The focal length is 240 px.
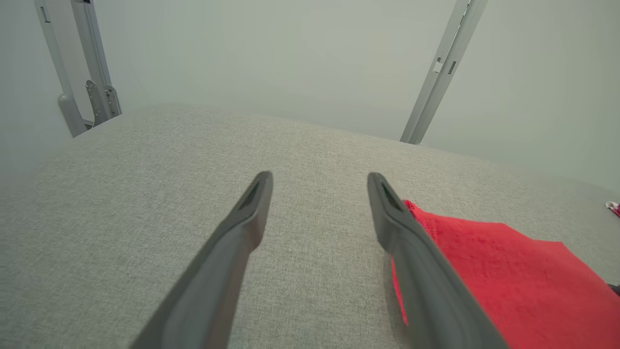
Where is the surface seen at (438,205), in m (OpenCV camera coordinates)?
(0.161, 0.048, 0.294)

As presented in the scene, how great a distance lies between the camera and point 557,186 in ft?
1.357

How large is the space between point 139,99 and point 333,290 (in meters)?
0.891

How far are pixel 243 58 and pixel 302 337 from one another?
0.693 m

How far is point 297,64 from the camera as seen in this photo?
26.32 inches

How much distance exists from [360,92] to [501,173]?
41.4cm

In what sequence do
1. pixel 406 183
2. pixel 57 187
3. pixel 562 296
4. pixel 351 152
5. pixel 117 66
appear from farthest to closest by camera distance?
1. pixel 117 66
2. pixel 351 152
3. pixel 406 183
4. pixel 57 187
5. pixel 562 296

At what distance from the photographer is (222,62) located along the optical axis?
26.91 inches

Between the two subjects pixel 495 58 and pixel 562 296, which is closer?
pixel 562 296

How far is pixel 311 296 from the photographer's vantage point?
7.23 inches

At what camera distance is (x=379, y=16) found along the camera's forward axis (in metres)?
0.585

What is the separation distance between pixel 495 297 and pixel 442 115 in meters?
0.649

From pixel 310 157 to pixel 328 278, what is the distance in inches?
7.04

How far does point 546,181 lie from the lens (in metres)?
0.426

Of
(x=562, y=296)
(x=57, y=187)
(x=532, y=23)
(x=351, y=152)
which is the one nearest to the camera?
(x=562, y=296)

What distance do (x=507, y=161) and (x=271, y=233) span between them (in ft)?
2.905

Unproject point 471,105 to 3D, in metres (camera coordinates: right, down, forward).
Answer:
(0.479, -0.182, 0.689)

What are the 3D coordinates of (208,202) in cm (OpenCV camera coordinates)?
(-10.4, 3.7, 24.2)

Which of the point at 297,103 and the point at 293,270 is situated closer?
the point at 293,270

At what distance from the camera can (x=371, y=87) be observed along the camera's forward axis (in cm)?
68.4

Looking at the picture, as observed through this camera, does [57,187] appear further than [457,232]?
Yes

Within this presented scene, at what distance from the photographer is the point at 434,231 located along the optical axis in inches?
7.56

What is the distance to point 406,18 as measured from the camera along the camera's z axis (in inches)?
22.94
